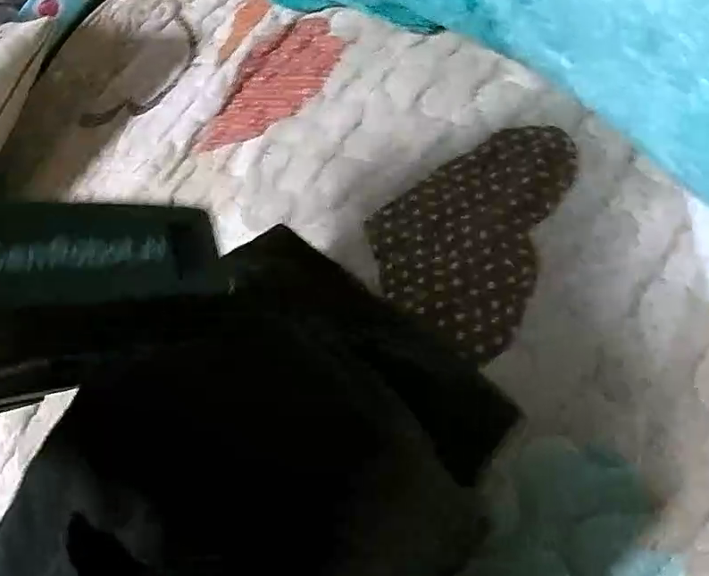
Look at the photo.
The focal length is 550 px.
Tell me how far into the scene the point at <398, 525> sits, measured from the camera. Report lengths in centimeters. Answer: roughly 9.7 cm
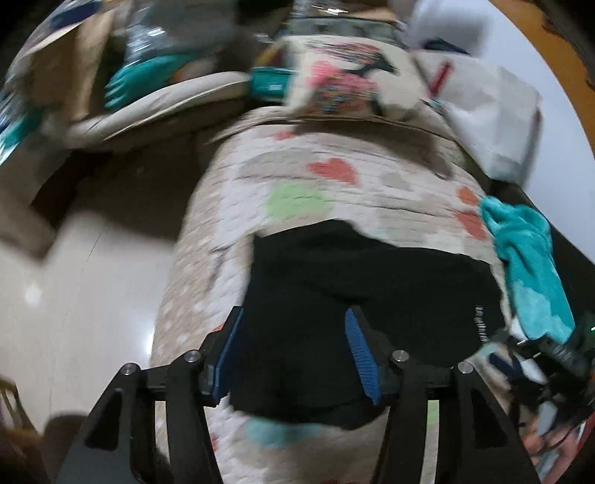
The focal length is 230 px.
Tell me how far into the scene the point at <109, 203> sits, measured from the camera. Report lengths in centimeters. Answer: roughly 69.3 cm
